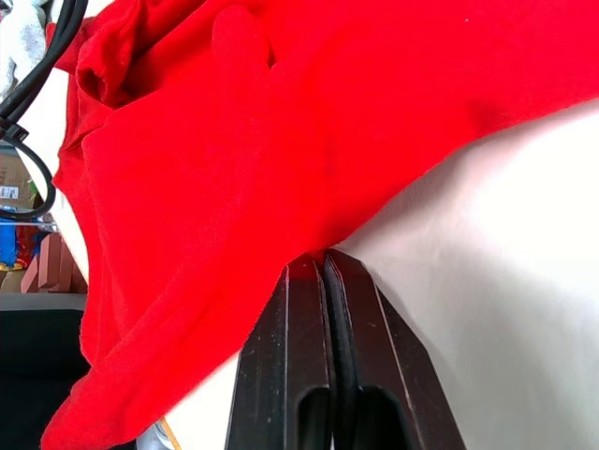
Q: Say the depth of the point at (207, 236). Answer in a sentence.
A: From where the picture was taken, the point at (207, 236) is about 0.113m away.
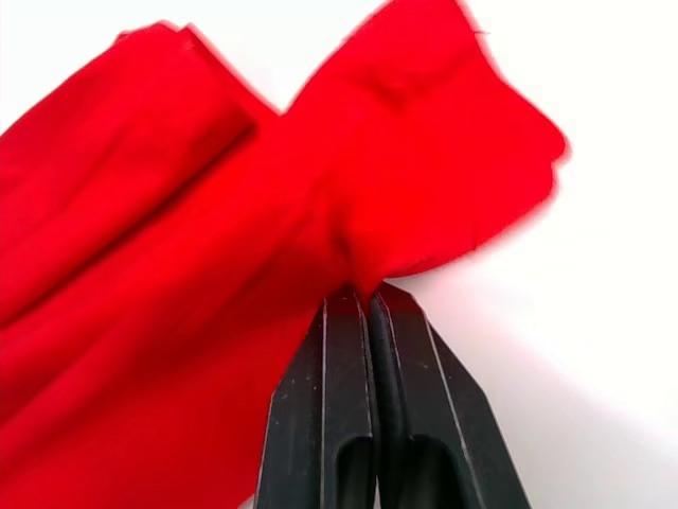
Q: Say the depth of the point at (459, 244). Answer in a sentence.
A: From where the picture was taken, the point at (459, 244) is about 0.093m away.
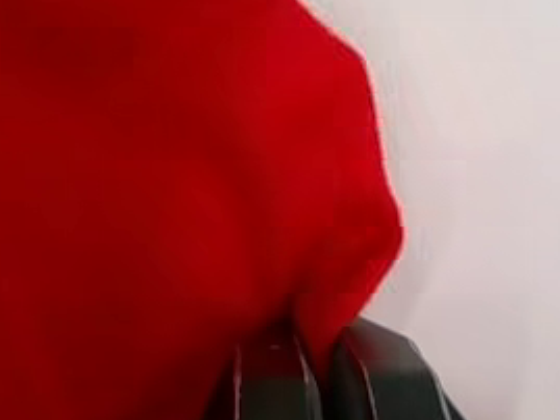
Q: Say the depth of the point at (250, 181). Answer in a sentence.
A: From where the picture was taken, the point at (250, 181) is about 0.088m away.
